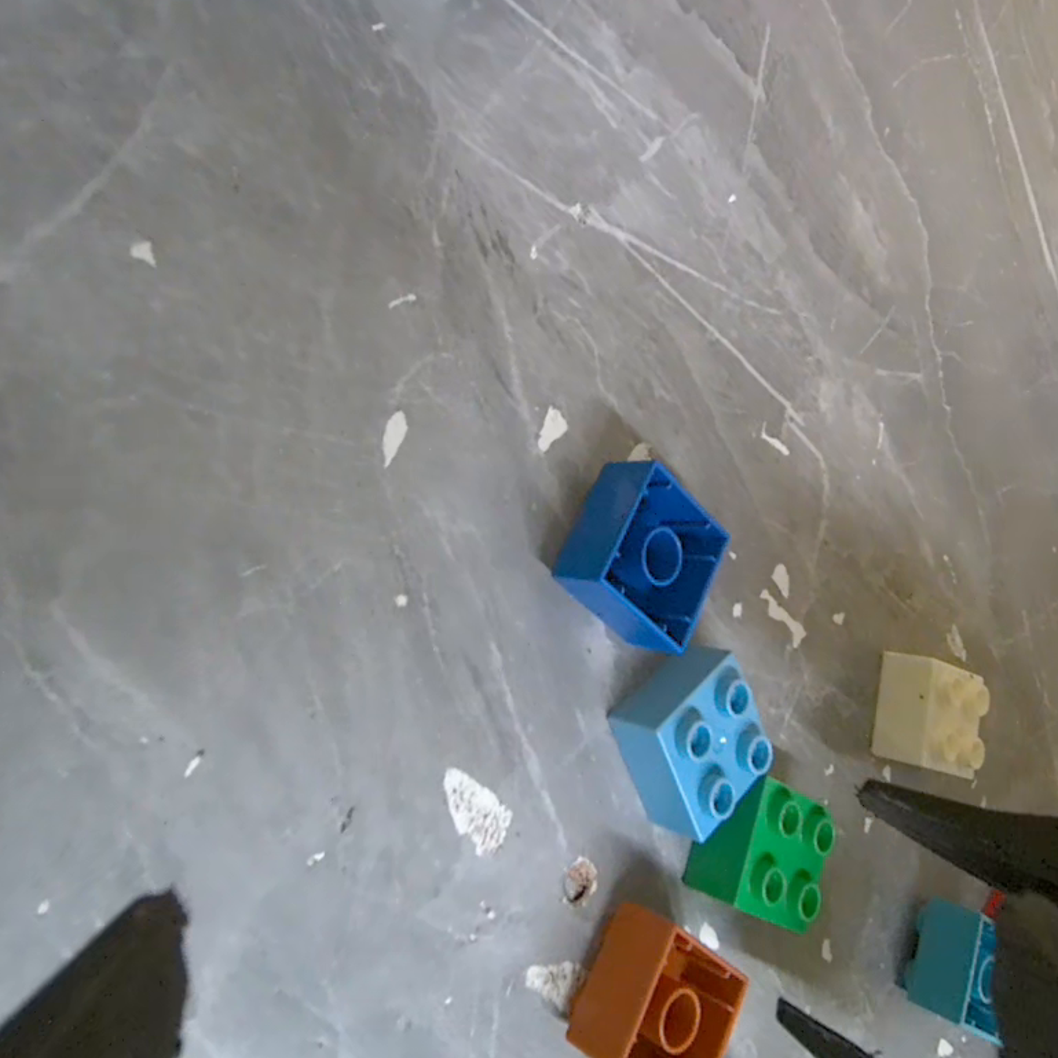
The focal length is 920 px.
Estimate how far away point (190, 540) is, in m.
0.173
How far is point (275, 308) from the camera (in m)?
0.186
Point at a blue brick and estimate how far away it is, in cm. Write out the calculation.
Position in the image: (699, 753)
Endpoints: (631, 773), (759, 719)
Size in pixels = sqrt((759 - 631)^2 + (773 - 719)^2) = 139 px
Real size: about 3.6 cm
Distance from the camera = focal length * real size / size in pixels = 920 * 3.6 / 139 = 23.8 cm
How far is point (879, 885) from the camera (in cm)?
30.0
